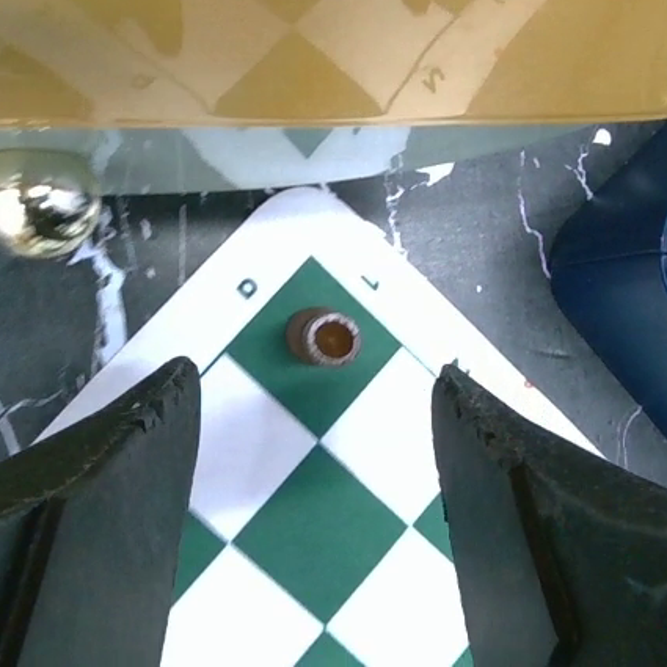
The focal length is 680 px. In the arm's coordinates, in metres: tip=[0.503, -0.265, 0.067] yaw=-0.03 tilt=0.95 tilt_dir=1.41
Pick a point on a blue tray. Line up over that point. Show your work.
Blue tray: pixel (666, 278)
Going straight down, the gripper lands at: (287, 369)
Gap right in the picture: about 0.082 m
Gap up in the picture: about 0.022 m
Picture right, in the arm's axes = (cos(yaw), sin(yaw)) = (cos(-0.03), sin(-0.03)) = (1.000, -0.030)
Picture up, in the arm's axes = (-sin(yaw), cos(yaw)) = (0.030, 1.000)
Move = gap right * picture right + gap up * picture up = 0.082 * (1.000, -0.030) + 0.022 * (0.030, 1.000) = (0.083, 0.020) m
Target = tip + move = (0.503, -0.265) + (0.083, 0.020) = (0.586, -0.245) m
Distance to move = sqrt(0.083^2 + 0.020^2) = 0.085 m
Already lined up (within 0.02 m)? 0.085 >= 0.02, so no
